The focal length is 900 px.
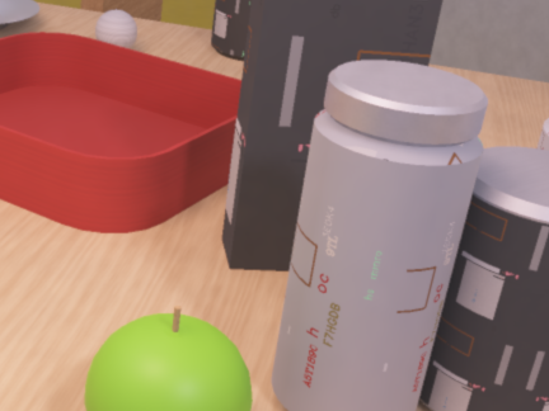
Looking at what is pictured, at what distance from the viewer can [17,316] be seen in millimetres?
427

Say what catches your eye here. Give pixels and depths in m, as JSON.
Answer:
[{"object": "jar", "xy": [375, 244], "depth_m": 0.338}, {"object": "can", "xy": [529, 293], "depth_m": 0.363}, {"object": "ball", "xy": [117, 28], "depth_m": 0.820}]

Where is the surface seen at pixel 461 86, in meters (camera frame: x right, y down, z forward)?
(0.069, -0.044, 0.347)

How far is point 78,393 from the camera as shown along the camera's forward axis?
1.252 ft

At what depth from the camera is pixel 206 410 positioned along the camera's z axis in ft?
1.037

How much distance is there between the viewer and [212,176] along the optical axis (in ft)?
1.902

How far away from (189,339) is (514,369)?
13.8 centimetres

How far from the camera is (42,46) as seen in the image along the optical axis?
71.3 centimetres

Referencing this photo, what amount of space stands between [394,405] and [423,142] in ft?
0.377

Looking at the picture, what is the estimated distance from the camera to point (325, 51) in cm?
45.3

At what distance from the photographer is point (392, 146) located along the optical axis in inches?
12.83

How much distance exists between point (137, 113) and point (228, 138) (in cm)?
14.0

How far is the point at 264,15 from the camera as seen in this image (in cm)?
44.0

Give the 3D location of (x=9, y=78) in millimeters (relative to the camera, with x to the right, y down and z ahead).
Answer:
(-210, -102, 700)
